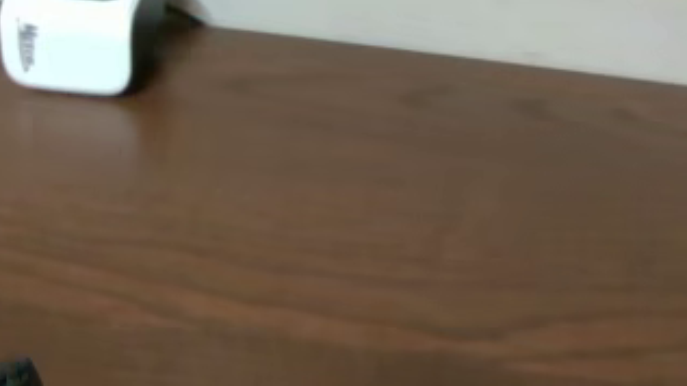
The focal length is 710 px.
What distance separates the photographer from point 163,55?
555mm

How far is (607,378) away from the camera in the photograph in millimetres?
313

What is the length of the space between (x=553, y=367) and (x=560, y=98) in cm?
28.9

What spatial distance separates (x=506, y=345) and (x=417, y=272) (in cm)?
6.2

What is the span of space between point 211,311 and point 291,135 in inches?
6.57

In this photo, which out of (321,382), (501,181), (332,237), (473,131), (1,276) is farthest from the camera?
(473,131)

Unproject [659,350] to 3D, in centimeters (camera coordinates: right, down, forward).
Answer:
(15.2, 7.5, 33.1)

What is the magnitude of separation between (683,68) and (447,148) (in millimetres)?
254

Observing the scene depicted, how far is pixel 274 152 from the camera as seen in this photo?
45.0cm

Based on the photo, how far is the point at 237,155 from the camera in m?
0.44

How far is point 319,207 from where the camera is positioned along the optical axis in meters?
0.41

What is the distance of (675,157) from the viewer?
0.49 metres

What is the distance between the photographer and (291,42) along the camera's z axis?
595mm

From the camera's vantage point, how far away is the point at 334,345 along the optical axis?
321 mm

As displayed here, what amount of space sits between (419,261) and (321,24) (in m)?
0.29

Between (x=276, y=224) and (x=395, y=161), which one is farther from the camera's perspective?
(x=395, y=161)

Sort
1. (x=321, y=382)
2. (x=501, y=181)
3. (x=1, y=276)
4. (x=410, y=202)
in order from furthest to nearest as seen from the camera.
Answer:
1. (x=501, y=181)
2. (x=410, y=202)
3. (x=1, y=276)
4. (x=321, y=382)

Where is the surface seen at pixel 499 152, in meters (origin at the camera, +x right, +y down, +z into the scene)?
(0.106, -0.028, 0.471)

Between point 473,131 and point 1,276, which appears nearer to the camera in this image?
point 1,276

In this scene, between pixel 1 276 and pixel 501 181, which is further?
pixel 501 181

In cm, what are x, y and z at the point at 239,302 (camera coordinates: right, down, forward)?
(-4.8, 5.1, 34.0)

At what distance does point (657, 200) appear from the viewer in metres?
0.44

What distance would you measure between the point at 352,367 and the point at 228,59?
319mm
